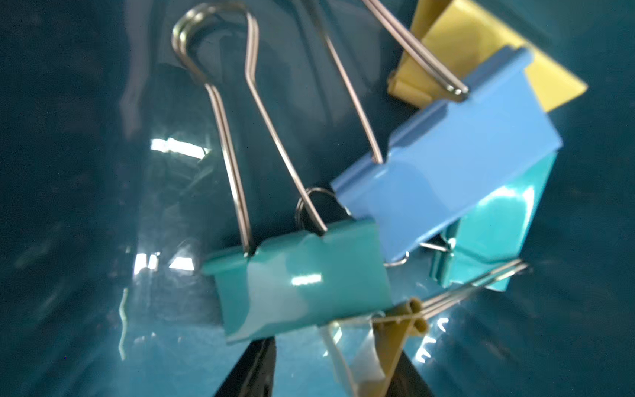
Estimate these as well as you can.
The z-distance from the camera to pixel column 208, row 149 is 3 in.
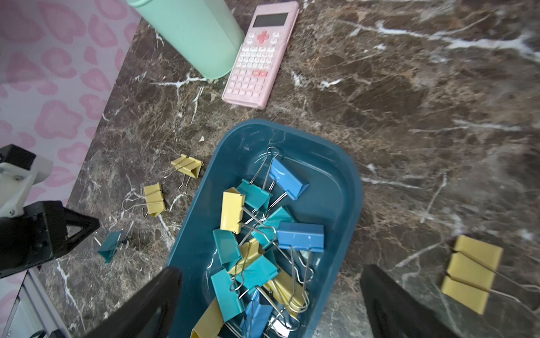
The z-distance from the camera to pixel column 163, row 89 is 16 in.
